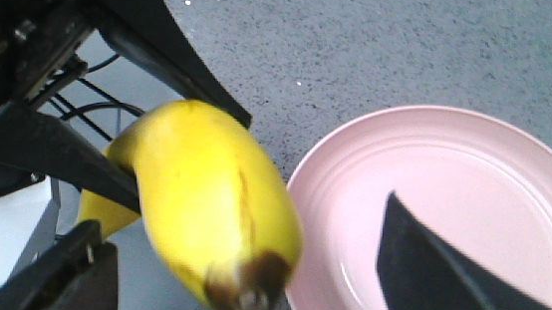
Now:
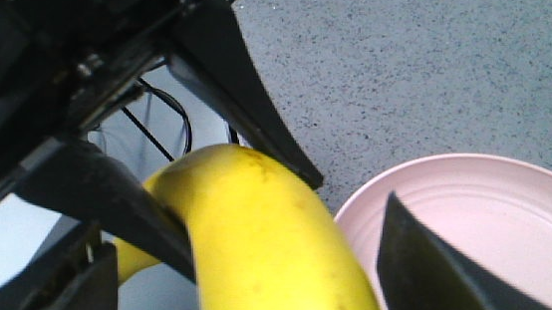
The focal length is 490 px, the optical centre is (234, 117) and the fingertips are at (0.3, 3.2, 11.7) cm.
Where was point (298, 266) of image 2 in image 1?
[209, 152]
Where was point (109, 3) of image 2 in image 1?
out of view
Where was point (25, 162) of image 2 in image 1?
out of view
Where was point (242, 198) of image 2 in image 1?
[173, 127]
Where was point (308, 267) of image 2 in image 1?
[216, 152]
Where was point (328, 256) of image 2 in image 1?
[233, 146]
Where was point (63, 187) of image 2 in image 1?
[16, 143]
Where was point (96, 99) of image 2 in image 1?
[39, 70]
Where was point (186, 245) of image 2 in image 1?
[134, 184]
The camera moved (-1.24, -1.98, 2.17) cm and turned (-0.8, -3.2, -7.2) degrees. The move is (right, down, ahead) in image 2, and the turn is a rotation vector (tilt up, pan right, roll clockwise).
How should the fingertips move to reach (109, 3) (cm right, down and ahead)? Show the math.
Same point in image 1: out of view, so can't triangulate
Estimated depth ≈ 14.7 cm
Right of the camera = (x − centre x) × depth ÷ focal length = (109 − 234) × 14.7 ÷ 490 = -3.8 cm
Down from the camera = (y − centre y) × depth ÷ focal length = (3 − 117) × 14.7 ÷ 490 = -3.4 cm
From the fingertips = (right, down, depth) − fingertips = (-3.8, -3.4, 14.7) − (0.3, 3.2, 11.7) = (-4.1, -6.6, 3.0) cm
If I closed now, would that point be between the fingertips? no
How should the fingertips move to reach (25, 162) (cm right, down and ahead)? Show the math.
Same point in image 1: out of view, so can't triangulate
Estimated depth ≈ 16.0 cm
Right of the camera = (x − centre x) × depth ÷ focal length = (25 − 234) × 16.0 ÷ 490 = -6.8 cm
Down from the camera = (y − centre y) × depth ÷ focal length = (162 − 117) × 16.0 ÷ 490 = 1.5 cm
From the fingertips = (right, down, depth) − fingertips = (-6.8, 1.5, 16.0) − (0.3, 3.2, 11.7) = (-7.1, -1.7, 4.3) cm
If I closed now, would that point be between the fingertips? no
